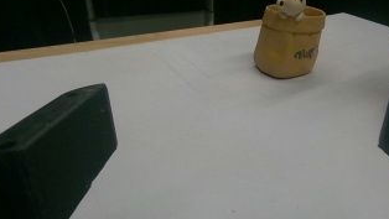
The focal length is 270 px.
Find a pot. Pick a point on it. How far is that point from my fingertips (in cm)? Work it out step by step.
Where the fingertips would meet: at (246, 98), depth ≈ 10.8 cm
Pot: at (289, 40), depth ≈ 31.8 cm
Forward = object depth − fingertip depth = 31.8 − 10.8 = 21.0 cm
Right of the fingertips ≈ 6.0 cm
Down from the fingertips ≈ -7.9 cm
Total distance = √(forward² + right² + down²) = √(21.0² + 6.0² + (-7.9)²) = 23.2 cm
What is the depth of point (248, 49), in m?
0.43
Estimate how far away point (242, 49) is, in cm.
42.6
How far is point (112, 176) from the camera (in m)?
0.19
